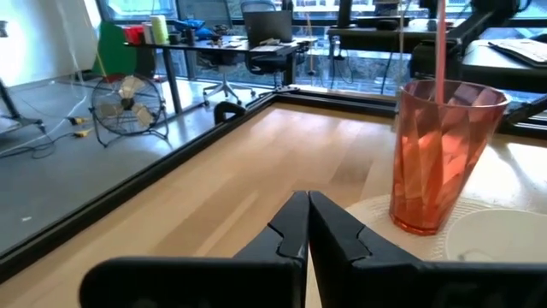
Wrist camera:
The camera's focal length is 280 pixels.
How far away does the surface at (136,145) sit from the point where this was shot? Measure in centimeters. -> 256.3 centimeters
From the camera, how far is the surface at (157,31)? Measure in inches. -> 92.4 inches
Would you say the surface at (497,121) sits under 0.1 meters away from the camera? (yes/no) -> no
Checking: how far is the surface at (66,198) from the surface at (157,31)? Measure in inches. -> 58.9 inches
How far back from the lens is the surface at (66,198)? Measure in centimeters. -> 187.5 centimeters
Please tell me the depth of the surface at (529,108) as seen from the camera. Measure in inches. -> 19.9 inches
